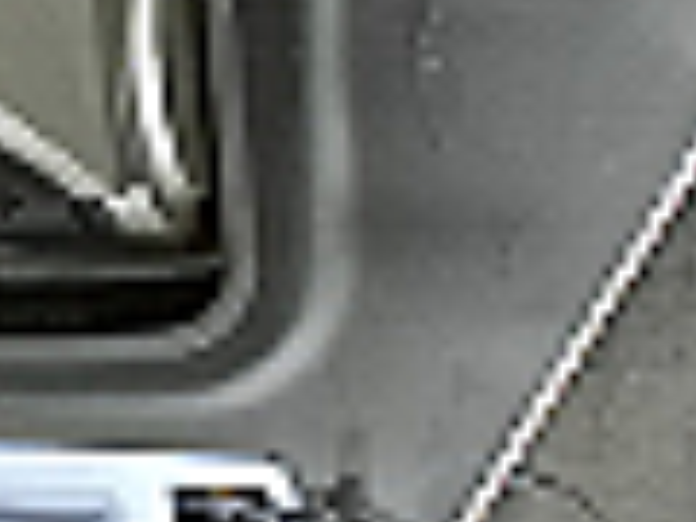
In the real scene, pixel (x=458, y=272) and pixel (x=17, y=121) are separated by 186 mm, point to point.
Depth-wise, of pixel (x=17, y=121) and pixel (x=551, y=342), the nearer is pixel (x=17, y=121).
Pixel (x=110, y=330) is at a depth of 399 mm.
Pixel (x=110, y=330) lies at a distance from pixel (x=272, y=133) of about 102 mm.
